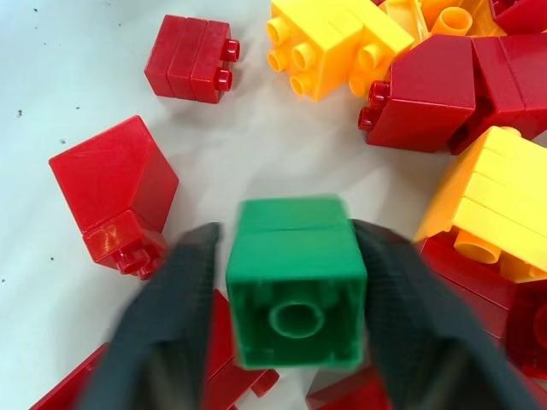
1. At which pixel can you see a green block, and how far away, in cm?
(295, 286), 7.2 cm
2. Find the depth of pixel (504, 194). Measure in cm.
about 9.7 cm
